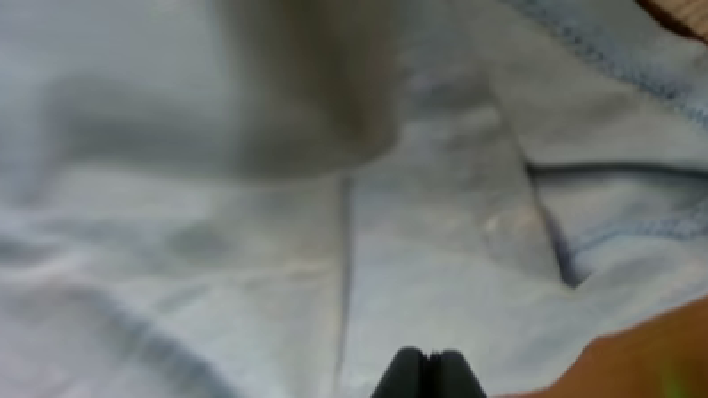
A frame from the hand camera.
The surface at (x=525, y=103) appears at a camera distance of 0.116 metres.
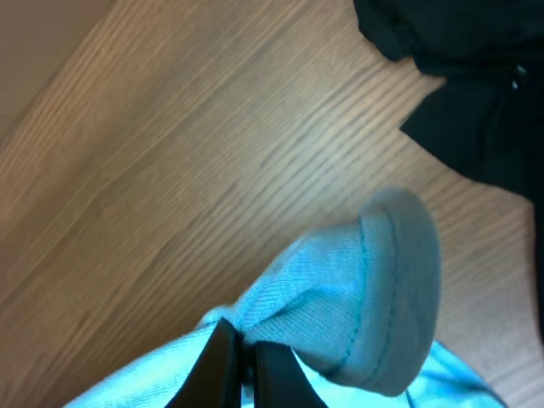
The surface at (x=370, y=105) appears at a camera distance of 0.346 metres.
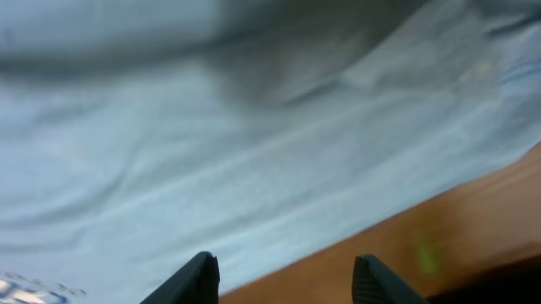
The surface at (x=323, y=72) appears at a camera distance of 0.133 metres.
